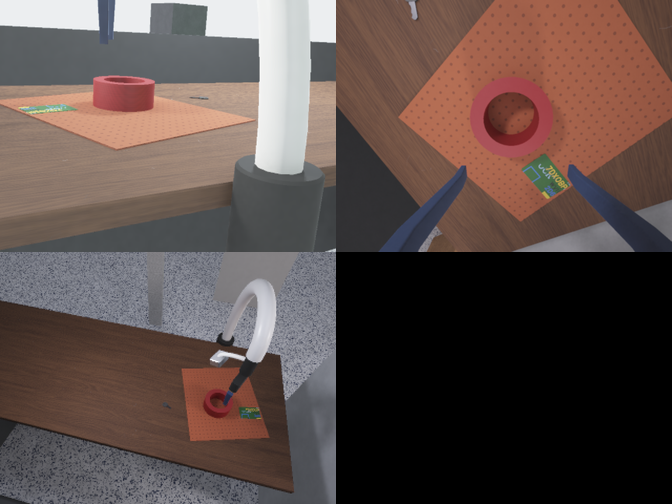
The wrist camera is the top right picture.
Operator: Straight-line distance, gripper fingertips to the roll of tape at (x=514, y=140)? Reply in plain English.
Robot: The distance from the fingertips to the roll of tape at (x=514, y=140) is 8.6 centimetres.
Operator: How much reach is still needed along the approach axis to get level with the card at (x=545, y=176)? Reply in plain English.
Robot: Counting only the direction the gripper points, the card at (x=545, y=176) is ahead of the jaw tips by 11.2 centimetres.
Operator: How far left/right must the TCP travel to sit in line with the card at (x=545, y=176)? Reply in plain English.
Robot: The side offset from the fingertips to the card at (x=545, y=176) works out to 6.4 centimetres to the right.
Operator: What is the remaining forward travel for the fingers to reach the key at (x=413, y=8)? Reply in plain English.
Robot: Projected onto the approach axis, the distance from the fingertips to the key at (x=413, y=8) comes to 12.3 centimetres.
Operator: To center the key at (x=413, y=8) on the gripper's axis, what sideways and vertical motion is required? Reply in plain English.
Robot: You point straight at the key at (x=413, y=8) after moving 14.2 centimetres to the left and 18.1 centimetres up.
